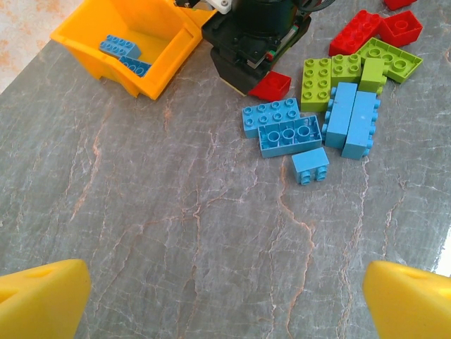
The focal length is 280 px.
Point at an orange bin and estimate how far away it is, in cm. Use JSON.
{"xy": [165, 30], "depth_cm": 41.7}
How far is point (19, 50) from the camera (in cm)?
51.8
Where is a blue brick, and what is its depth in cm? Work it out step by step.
Location: (282, 111)
Edge pixels: (243, 123), (298, 112)
Size in pixels = √((298 - 243)² + (123 - 112)²) = 56 px
Actual size ≈ 6.3 cm
Depth = focal length × actual size / size in pixels = 280 × 6.3 / 56 = 31.5 cm
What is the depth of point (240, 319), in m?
0.258
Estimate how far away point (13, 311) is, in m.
0.062
